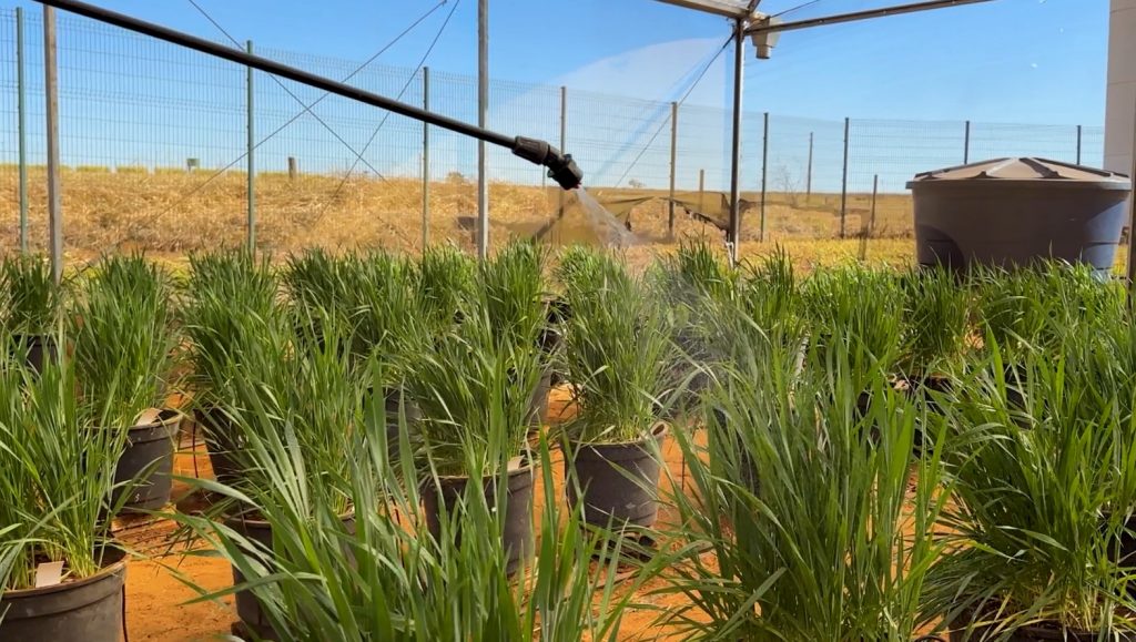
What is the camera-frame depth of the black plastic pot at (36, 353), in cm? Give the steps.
Opposite edges: (11, 352), (56, 352)
True span parallel to the image plane ≈ 16.7 cm
Span in pixels = 56 - 11 = 45 px
Focal length ≈ 900 px
Depth = focal length × true span / span in pixels = 900 × 16.7 / 45 = 334.0 cm
